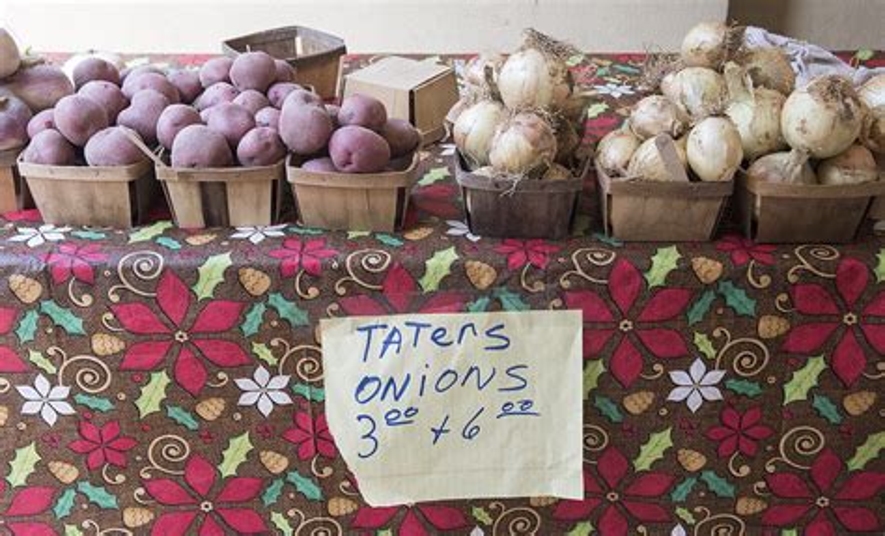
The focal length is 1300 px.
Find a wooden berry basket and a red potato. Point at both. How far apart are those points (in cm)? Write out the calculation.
Wooden berry basket: at (92, 193), depth ≈ 147.7 cm
Red potato: at (200, 148), depth ≈ 145.1 cm
Offset in the image plane ≈ 13.7 cm
Depth offset = 147.7 - 145.1 = 2.6 cm
Distance = √(offset in the image plane² + depth offset²) = √(13.7² + 2.6²) = 13.9 cm
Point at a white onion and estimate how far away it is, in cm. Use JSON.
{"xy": [753, 112], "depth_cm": 146.3}
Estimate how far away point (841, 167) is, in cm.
142.4
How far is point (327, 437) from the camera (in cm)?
152.4
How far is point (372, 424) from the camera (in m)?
1.501
